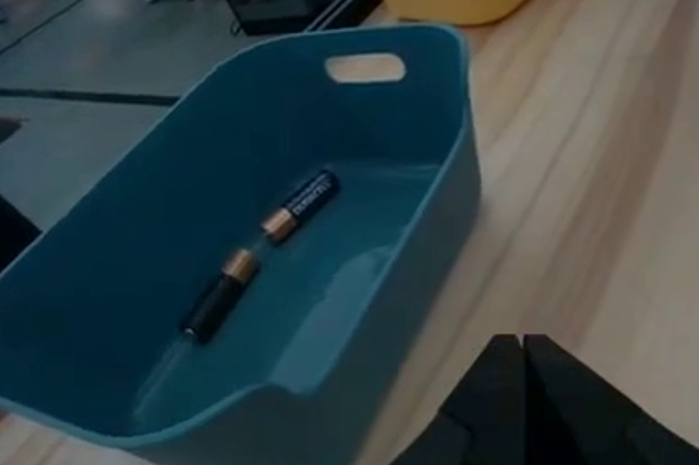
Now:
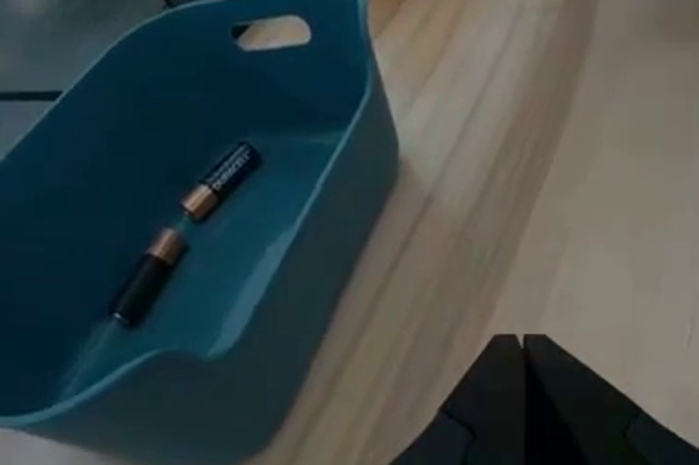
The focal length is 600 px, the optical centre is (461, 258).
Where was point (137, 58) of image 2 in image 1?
[235, 83]
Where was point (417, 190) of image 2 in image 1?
[499, 230]
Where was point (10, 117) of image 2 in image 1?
[84, 116]
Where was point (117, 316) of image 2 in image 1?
[189, 332]
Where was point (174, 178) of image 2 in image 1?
[254, 201]
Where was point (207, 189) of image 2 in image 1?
[287, 213]
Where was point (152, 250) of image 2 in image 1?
[226, 269]
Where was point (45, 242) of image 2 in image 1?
[136, 255]
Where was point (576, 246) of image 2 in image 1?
[662, 305]
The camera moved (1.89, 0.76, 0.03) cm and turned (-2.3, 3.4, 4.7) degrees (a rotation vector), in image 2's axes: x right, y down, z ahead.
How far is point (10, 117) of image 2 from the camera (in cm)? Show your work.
Match in image 1: (84, 116)
Lens distortion: too large to triangulate
Depth ≈ 260.8 cm
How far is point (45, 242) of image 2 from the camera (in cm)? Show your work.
Match in image 1: (136, 255)
Lens distortion: small
With the camera's turn undone = (136, 255) rotated by (2.3, -3.4, -4.7) degrees = (88, 259)
Shift in x = 88 − 45 = 43 px
Pixels from centre = 88 − 461 = -373 px
Depth = (focal length × move right − pixels from centre × move ahead) / shift = (600 × 1.89 − (-373) × 0.03) / 43 = (1134 − (-11.19)) / 43 = 1145.19 / 43 = 26.6 cm
